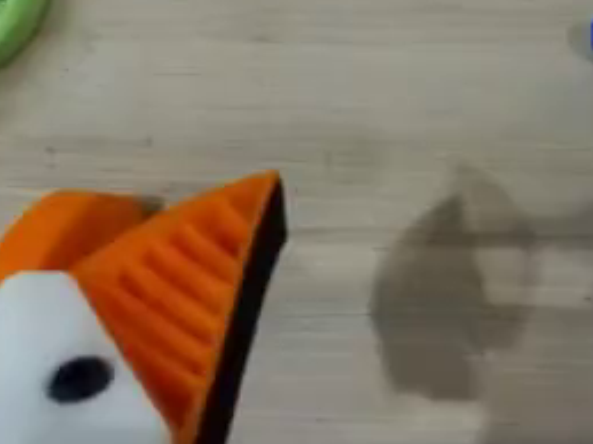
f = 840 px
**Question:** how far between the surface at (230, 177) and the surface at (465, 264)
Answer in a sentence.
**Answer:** In the real scene, the surface at (230, 177) and the surface at (465, 264) are separated by 114 mm, point to point.

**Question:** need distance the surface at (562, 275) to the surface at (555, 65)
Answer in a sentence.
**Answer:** The segment joining the surface at (562, 275) and the surface at (555, 65) has a length of 95 mm.

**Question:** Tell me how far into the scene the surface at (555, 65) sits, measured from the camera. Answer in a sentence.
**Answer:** The surface at (555, 65) lies at roughly 360 mm from the camera.

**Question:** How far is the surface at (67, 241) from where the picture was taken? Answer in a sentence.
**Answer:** The surface at (67, 241) appears at a camera distance of 327 mm.

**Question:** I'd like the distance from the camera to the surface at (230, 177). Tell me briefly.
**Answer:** The depth of the surface at (230, 177) is 394 mm.

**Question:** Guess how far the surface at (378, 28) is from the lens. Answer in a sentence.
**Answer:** The camera sees the surface at (378, 28) at a depth of 381 mm.

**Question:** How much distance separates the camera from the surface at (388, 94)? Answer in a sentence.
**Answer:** Relative to the camera, the surface at (388, 94) sits at a depth of 378 mm.

